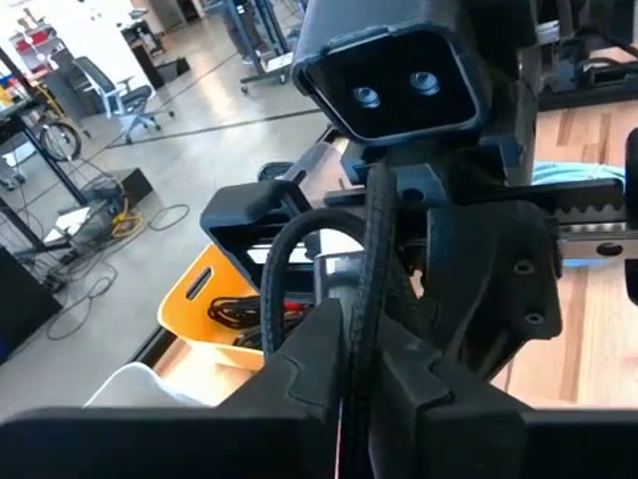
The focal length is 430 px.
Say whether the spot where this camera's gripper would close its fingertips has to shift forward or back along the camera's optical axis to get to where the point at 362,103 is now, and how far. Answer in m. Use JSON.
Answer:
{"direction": "forward", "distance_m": 0.027}

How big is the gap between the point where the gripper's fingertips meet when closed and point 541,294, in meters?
0.061

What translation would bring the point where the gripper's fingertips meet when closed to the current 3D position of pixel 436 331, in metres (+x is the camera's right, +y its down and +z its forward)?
(0.025, 0.004, 0.007)

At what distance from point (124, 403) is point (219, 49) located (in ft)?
21.926

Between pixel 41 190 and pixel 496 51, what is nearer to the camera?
pixel 496 51

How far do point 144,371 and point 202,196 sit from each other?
313.1 cm

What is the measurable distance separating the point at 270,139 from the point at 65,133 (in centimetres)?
174.5

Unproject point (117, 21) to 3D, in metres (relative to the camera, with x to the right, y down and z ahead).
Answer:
(-2.459, -2.654, 5.185)

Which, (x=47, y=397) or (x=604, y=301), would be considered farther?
(x=47, y=397)

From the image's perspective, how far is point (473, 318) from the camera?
13.6 cm

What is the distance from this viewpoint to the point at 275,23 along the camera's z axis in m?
4.491

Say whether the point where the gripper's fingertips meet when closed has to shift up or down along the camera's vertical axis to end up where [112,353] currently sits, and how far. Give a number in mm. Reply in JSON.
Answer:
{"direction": "down", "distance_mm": 577}

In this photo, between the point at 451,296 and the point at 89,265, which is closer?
the point at 451,296

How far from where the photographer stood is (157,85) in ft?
18.505

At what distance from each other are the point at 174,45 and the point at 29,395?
5.324 metres

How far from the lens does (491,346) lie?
13.5 cm

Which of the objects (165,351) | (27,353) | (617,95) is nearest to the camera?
(165,351)

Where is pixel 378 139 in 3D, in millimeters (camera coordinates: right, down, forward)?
(20, -35, 150)

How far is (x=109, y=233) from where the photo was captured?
11.524 ft

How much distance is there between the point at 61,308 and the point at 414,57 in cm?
324.5

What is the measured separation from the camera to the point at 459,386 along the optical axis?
65mm

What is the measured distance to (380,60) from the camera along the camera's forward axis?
0.120m

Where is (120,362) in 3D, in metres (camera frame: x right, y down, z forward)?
(-1.003, 0.621, 2.130)

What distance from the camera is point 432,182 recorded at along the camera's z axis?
13.7cm

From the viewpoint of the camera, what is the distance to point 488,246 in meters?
0.116

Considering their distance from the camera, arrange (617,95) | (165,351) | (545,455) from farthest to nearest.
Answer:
(617,95) > (165,351) > (545,455)

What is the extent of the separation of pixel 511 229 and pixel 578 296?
0.998 feet
